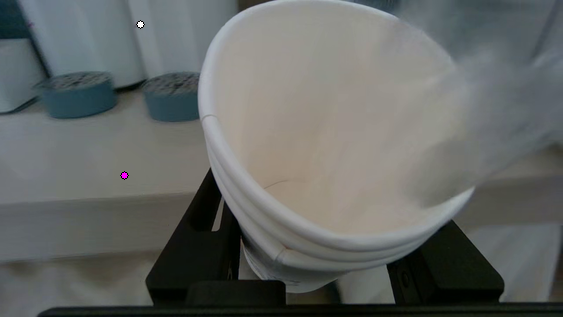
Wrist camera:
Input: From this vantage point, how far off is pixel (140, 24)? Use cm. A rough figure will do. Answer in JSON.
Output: {"value_cm": 52}
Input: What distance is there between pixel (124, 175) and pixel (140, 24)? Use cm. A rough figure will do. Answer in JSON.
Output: {"value_cm": 32}
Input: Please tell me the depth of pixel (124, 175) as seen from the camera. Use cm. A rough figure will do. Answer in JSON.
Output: {"value_cm": 36}
